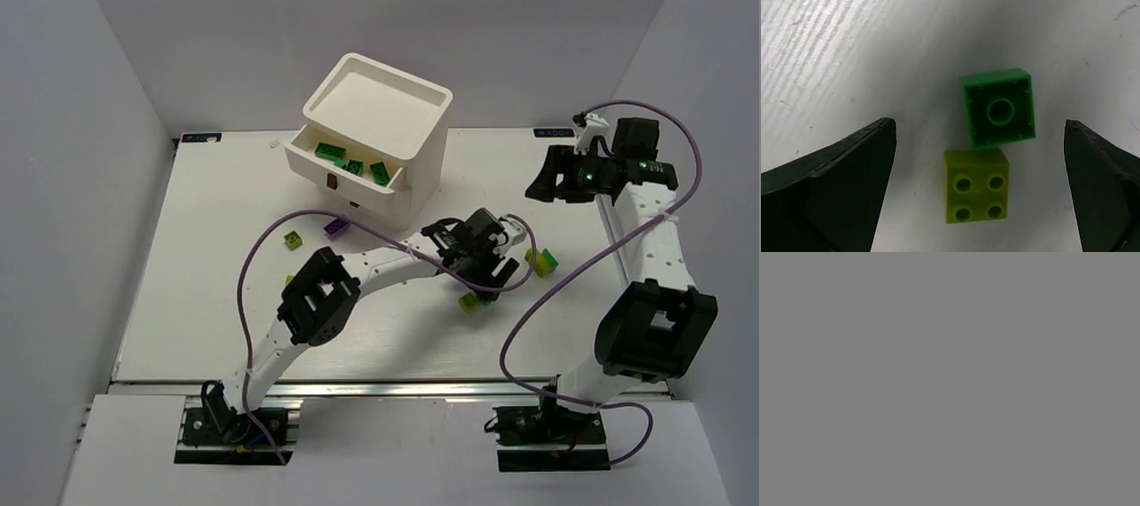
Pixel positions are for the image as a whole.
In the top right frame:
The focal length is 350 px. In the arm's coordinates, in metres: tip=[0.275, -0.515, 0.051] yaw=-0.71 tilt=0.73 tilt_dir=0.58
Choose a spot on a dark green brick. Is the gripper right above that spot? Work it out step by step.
Dark green brick: pixel (997, 108)
Going straight down, the gripper lands at: (973, 120)
Gap right in the picture ≈ 0.012 m
Gap up in the picture ≈ 0.005 m
Picture right, in the arm's axes = (cos(yaw), sin(yaw)) = (cos(-0.71), sin(-0.71)) = (0.758, -0.652)
Picture up, in the arm's axes = (-sin(yaw), cos(yaw)) = (0.652, 0.758)
Move = gap right × picture right + gap up × picture up = 0.012 × (0.758, -0.652) + 0.005 × (0.652, 0.758) = (0.012, -0.004) m
Goal = tip + move = (0.275, -0.515) + (0.012, -0.004) = (0.287, -0.519) m
Length of the move = √(0.012² + (-0.004)²) = 0.013 m
Lined up (within 0.02 m)? 0.013 < 0.02, so yes
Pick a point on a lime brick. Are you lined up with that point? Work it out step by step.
Lime brick: pixel (976, 184)
Going straight down, the gripper lands at: (973, 120)
Gap right in the picture ≈ 0.002 m
Gap up in the picture ≈ -0.033 m
Picture right, in the arm's axes = (cos(yaw), sin(yaw)) = (cos(-0.71), sin(-0.71)) = (0.758, -0.652)
Picture up, in the arm's axes = (-sin(yaw), cos(yaw)) = (0.652, 0.758)
Move = gap right × picture right + gap up × picture up = 0.002 × (0.758, -0.652) + (-0.033) × (0.652, 0.758) = (-0.020, -0.026) m
Goal = tip + move = (0.275, -0.515) + (-0.020, -0.026) = (0.255, -0.541) m
Length of the move = √((-0.020)² + (-0.026)²) = 0.033 m
Lined up (within 0.02 m)? 0.033 ≥ 0.02, so no
